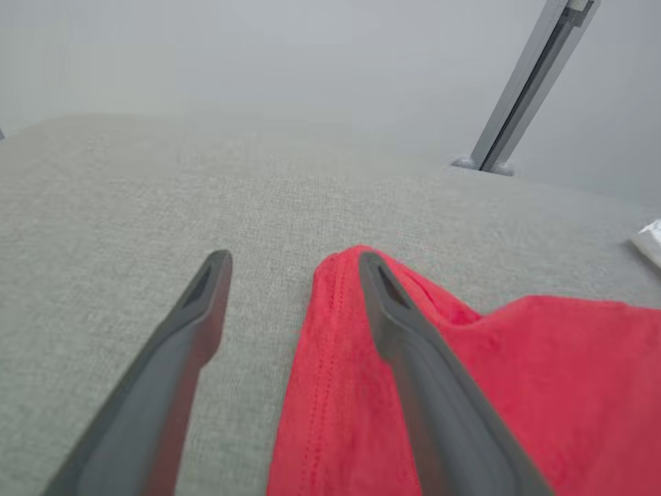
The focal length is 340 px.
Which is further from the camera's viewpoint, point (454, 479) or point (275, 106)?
point (275, 106)

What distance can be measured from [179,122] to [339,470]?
1.111 feet

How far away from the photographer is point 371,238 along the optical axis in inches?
9.11

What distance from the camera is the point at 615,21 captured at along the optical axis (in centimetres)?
46.7

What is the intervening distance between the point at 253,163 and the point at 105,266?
0.148 metres

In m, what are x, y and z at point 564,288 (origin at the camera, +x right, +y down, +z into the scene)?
(0.149, 0.025, 0.223)

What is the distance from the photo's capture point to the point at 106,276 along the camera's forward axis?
0.176 metres

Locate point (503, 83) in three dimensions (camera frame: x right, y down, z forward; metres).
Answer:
(0.272, -0.259, 0.534)

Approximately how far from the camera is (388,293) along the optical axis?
0.292 feet

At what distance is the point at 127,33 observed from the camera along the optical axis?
514 mm

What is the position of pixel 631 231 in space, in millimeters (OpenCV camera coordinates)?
(251, -14, 291)

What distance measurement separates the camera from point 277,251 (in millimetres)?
208

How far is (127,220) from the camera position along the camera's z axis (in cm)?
21.0

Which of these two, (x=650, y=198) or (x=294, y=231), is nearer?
(x=294, y=231)

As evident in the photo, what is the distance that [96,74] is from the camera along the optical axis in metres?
0.566

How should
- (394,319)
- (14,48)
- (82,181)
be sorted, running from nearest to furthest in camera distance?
(394,319) < (82,181) < (14,48)

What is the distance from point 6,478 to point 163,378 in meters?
0.111

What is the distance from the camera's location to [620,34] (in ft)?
1.568

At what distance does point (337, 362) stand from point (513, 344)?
80 millimetres

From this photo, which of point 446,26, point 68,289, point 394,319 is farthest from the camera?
point 446,26

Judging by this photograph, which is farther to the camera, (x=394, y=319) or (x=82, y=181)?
(x=82, y=181)

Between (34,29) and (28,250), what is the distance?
1.989 feet

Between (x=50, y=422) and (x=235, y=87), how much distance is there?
0.567m
